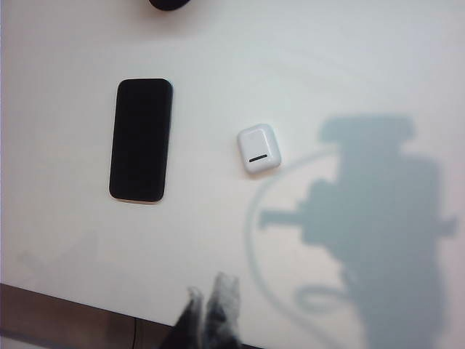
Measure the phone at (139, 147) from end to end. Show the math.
Real size ≈ 16.3 cm
Edges: (135, 200), (146, 79)
Size in pixels = √((146 − 135)² + (200 − 79)²) = 121 px
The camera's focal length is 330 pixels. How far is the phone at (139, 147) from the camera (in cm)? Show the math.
Distance from the camera = focal length × real size / size in pixels = 330 × 16.3 / 121 = 44.5 cm
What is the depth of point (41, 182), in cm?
50.8
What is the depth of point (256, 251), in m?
0.391
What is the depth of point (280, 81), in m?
0.397
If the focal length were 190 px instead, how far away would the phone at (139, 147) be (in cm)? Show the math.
Distance from the camera = focal length × real size / size in pixels = 190 × 16.3 / 121 = 25.6 cm
